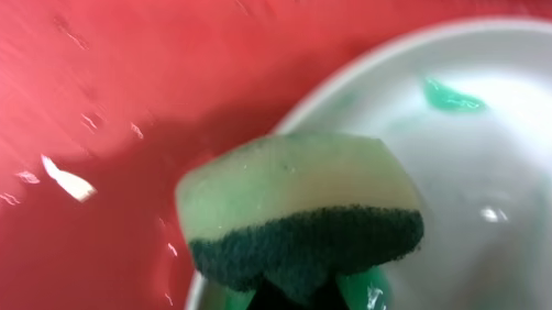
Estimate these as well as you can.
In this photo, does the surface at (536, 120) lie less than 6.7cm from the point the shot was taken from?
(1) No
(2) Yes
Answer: 1
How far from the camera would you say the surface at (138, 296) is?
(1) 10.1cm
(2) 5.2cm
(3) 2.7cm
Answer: 1
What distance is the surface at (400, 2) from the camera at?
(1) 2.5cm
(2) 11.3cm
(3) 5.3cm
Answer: 2
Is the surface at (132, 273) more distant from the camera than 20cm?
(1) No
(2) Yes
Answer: 1
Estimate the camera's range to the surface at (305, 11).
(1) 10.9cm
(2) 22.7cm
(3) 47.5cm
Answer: 1
